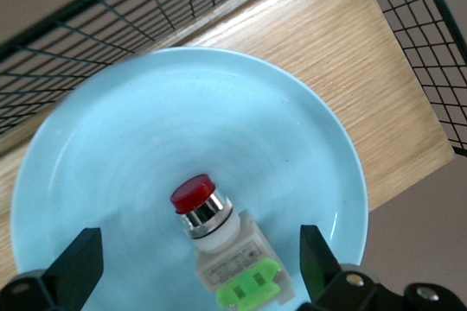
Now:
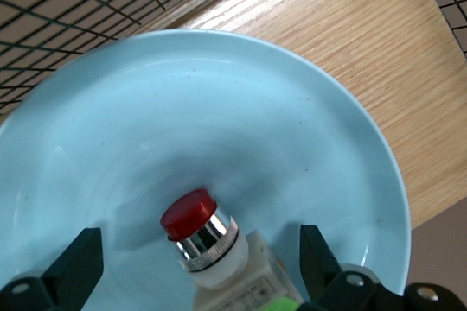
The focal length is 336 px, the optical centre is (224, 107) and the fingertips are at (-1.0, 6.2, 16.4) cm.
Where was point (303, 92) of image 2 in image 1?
[284, 98]
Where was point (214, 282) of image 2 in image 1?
[212, 246]
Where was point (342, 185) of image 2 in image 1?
[315, 173]
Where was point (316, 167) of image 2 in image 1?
[295, 158]
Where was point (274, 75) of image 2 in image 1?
[262, 83]
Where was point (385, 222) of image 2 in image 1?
[348, 203]
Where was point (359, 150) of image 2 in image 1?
[328, 145]
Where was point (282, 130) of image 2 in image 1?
[267, 128]
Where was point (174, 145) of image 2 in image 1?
[180, 139]
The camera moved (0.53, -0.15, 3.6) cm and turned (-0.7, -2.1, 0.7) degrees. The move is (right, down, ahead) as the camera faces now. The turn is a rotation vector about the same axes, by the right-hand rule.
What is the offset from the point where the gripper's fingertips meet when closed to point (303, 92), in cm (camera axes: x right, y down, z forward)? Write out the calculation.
In image 1: (284, 98)
Lens distortion: small
With the camera's turn undone = (284, 98) rotated by (0.7, 2.1, -0.7) degrees = (297, 93)
Shift in x = 297 − 303 = -6 px, too small to triangulate
Depth by eye ≈ 14.8 cm
Right of the camera = (x − centre x) × depth / focal length = (303 − 224) × 14.8 / 336 = 3.5 cm
Down from the camera = (y − centre y) × depth / focal length = (92 − 107) × 14.8 / 336 = -0.7 cm
From the fingertips = (right, down, depth) − fingertips = (3.5, -0.7, 14.8) − (-1.0, 6.2, 16.4) = (4.5, -6.9, -1.6) cm
Between the fingers? no
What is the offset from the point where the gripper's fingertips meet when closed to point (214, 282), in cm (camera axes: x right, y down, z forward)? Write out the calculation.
In image 1: (212, 246)
Lens distortion: small
With the camera's turn undone = (212, 246) rotated by (0.7, 2.1, -0.7) degrees = (226, 241)
Shift in y = 241 − 282 = -41 px
Pixels from centre = 241 − 107 = 134 px
Depth = (focal length × move down − pixels from centre × move ahead) / shift = (336 × (-0.15) − 134 × 3.6) / (-41) = (-50.4 − 482.4) / (-41) = -532.8 / (-41) = 13.0 cm
Right of the camera = (x − centre x) × depth / focal length = (214 − 224) × 13.0 / 336 = -0.4 cm
Down from the camera = (y − centre y) × depth / focal length = (282 − 107) × 13.0 / 336 = 6.8 cm
From the fingertips = (right, down, depth) − fingertips = (-0.4, 6.8, 13.0) − (-1.0, 6.2, 16.4) = (0.6, 0.6, -3.4) cm
Between the fingers? maybe
